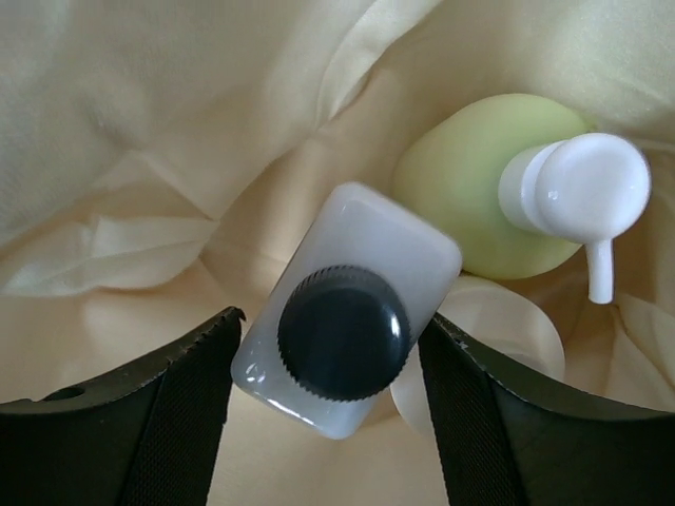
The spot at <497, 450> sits 7.7cm from the camera.
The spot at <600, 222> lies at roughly 11.2cm from the camera.
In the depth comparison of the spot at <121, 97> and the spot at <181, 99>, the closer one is the spot at <121, 97>.
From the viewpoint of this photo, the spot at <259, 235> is 26.9cm away.
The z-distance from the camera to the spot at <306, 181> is 26.3cm.
